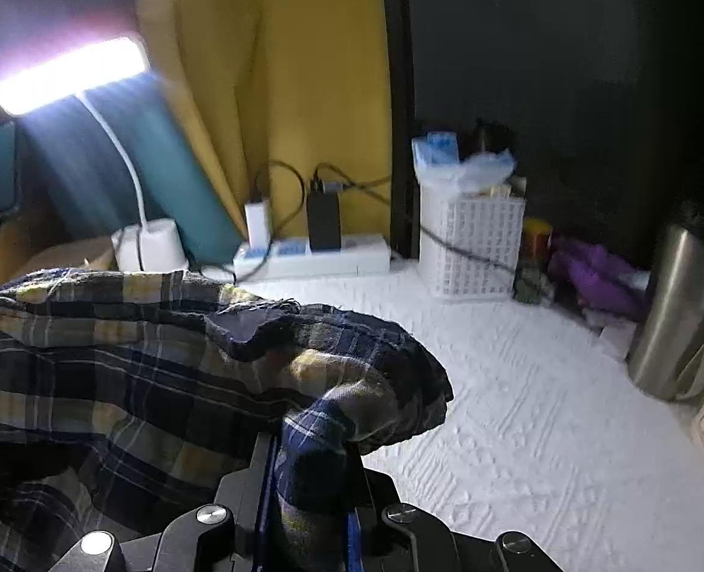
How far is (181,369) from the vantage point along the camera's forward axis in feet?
0.396

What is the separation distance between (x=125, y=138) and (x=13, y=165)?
22.6 cm

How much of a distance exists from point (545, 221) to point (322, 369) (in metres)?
0.458

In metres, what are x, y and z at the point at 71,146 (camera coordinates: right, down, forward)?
(-0.352, -0.203, 0.363)

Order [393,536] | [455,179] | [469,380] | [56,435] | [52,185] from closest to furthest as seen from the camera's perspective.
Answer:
[393,536] → [56,435] → [469,380] → [455,179] → [52,185]

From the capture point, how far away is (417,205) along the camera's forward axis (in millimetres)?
459

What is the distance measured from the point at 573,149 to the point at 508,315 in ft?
0.888

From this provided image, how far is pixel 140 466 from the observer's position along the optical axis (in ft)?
0.358

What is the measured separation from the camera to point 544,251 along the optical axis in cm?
44.7

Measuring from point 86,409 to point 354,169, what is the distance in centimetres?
40.5

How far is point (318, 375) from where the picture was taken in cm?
10.0

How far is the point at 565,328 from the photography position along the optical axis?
355 mm

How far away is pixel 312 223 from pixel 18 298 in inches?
14.35

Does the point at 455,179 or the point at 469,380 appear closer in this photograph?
the point at 469,380

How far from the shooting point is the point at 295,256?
45.2 centimetres

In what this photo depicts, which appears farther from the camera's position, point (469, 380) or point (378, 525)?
point (469, 380)

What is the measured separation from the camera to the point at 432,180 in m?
0.367

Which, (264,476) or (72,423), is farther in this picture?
(72,423)

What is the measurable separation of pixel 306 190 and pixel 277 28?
0.213 meters

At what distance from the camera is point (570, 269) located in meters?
0.400

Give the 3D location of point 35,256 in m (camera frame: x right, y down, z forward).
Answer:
(-0.474, -0.068, 0.417)

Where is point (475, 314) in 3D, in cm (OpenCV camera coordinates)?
(13.0, 2.6, 37.9)

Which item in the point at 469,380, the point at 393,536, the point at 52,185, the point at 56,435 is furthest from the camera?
the point at 52,185
